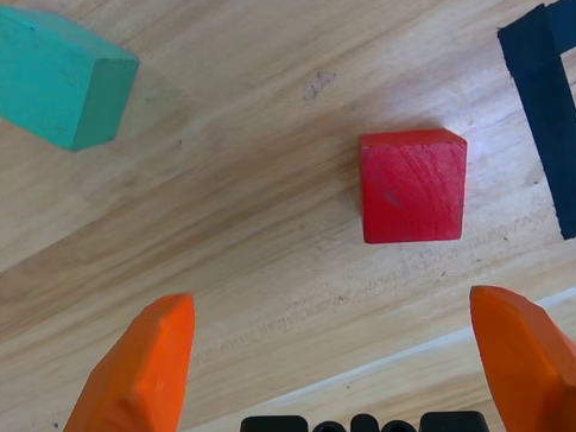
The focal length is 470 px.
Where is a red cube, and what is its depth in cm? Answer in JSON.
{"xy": [411, 185], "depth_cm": 18.4}
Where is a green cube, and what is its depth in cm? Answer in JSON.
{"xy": [52, 76], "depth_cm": 17.9}
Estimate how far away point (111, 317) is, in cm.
27.0
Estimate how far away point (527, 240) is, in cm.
23.0
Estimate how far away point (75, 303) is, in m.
0.269
